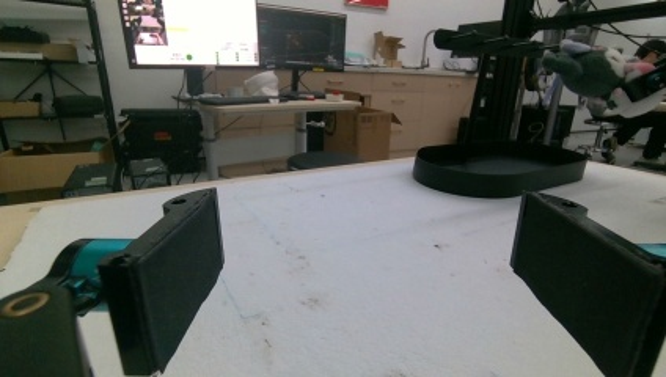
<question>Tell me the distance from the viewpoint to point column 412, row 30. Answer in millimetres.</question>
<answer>2843 mm</answer>
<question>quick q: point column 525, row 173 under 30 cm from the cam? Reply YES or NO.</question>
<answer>NO</answer>
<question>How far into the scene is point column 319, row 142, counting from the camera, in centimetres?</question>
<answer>219.2 cm</answer>
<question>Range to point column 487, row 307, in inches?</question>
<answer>8.9 in</answer>
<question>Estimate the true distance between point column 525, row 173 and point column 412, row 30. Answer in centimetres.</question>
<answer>278.1 cm</answer>
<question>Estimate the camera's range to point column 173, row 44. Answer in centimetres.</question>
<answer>147.8 cm</answer>
